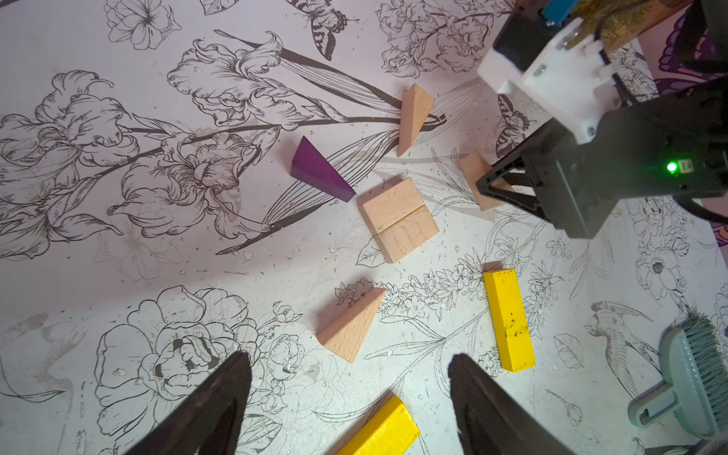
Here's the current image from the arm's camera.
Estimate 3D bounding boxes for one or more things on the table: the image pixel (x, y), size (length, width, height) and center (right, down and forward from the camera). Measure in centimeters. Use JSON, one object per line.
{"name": "wooden triangular block", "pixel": [345, 337], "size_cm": [5.9, 2.8, 3.0], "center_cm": [-1.1, 6.8, 21.4]}
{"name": "purple triangular block", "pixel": [308, 166], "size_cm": [6.1, 2.4, 3.0], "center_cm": [-4.0, -3.9, 22.5]}
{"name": "yellow rectangular block", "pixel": [513, 340], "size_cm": [9.0, 3.5, 1.5], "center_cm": [14.6, 8.8, 27.2]}
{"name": "wooden triangular block", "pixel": [417, 104], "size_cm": [6.0, 2.5, 3.0], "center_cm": [5.2, -10.1, 26.8]}

